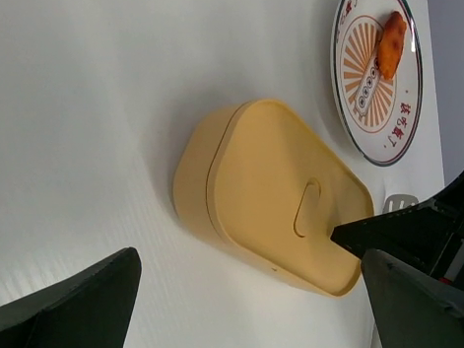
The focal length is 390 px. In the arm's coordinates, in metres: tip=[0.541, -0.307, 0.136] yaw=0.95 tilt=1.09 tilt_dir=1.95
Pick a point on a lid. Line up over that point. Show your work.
Lid: pixel (280, 190)
Where the gripper would land: (113, 237)
Gap right in the image ≈ 0.094 m
Gap up in the image ≈ 0.029 m
Image right, in the arm's axes = (cos(yaw), sin(yaw)) = (cos(0.95), sin(0.95)) = (0.582, 0.813)
Image up, in the arm's axes = (-sin(yaw), cos(yaw)) = (-0.813, 0.582)
Move = gap right * image right + gap up * image up = 0.094 * (0.582, 0.813) + 0.029 * (-0.813, 0.582) = (0.031, 0.093) m
New position = tip + move = (0.541, -0.307) + (0.031, 0.093) = (0.572, -0.214) m
Distance to move = sqrt(0.031^2 + 0.093^2) = 0.098 m
Lined up to begin with (within 0.02 m)? 0.098 >= 0.02, so no
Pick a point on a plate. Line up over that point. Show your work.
Plate: pixel (378, 107)
Where the gripper would land: (113, 237)
Gap right in the image ≈ 0.313 m
Gap up in the image ≈ 0.132 m
Image right, in the arm's axes = (cos(yaw), sin(yaw)) = (cos(0.95), sin(0.95)) = (0.582, 0.813)
Image up, in the arm's axes = (-sin(yaw), cos(yaw)) = (-0.813, 0.582)
Move = gap right * image right + gap up * image up = 0.313 * (0.582, 0.813) + 0.132 * (-0.813, 0.582) = (0.075, 0.331) m
New position = tip + move = (0.541, -0.307) + (0.075, 0.331) = (0.616, 0.024) m
Distance to move = sqrt(0.075^2 + 0.331^2) = 0.339 m
Lined up to begin with (within 0.02 m)? 0.339 >= 0.02, so no
